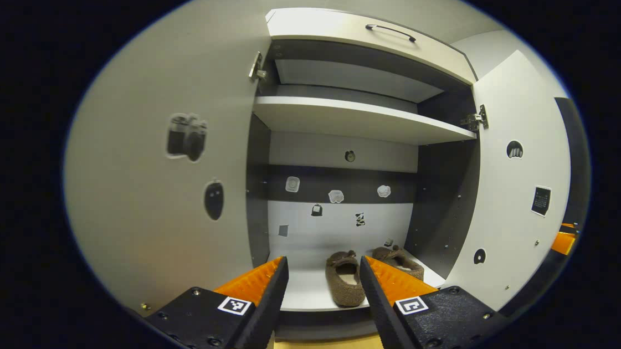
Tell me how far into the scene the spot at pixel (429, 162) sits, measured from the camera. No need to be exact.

47 centimetres.

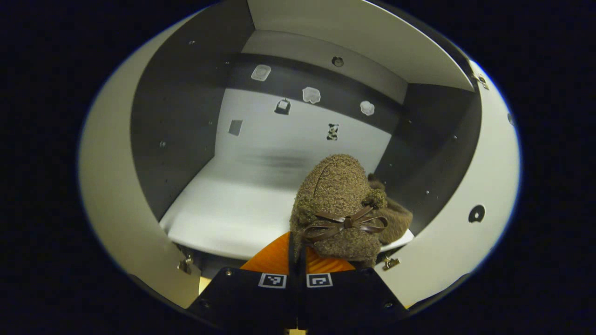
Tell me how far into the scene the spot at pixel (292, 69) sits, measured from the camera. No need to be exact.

26 centimetres.

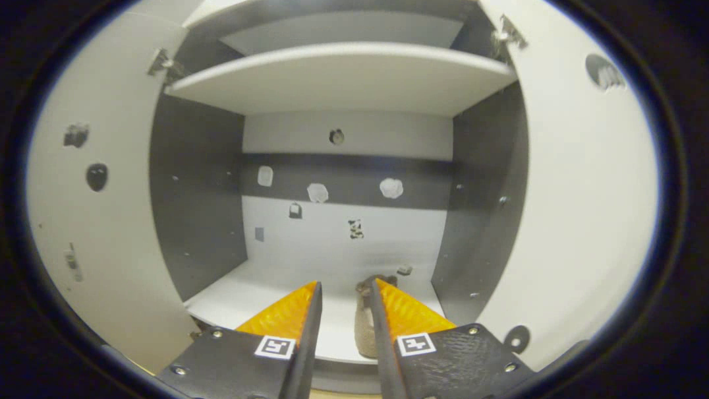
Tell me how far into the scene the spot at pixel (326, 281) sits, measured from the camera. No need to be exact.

46 centimetres.

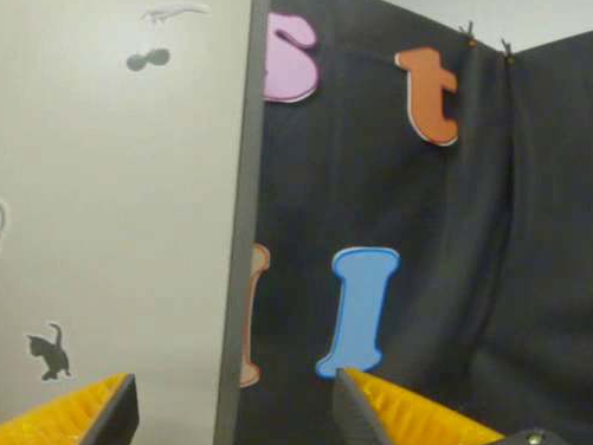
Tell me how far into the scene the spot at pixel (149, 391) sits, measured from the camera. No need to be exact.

26 centimetres.

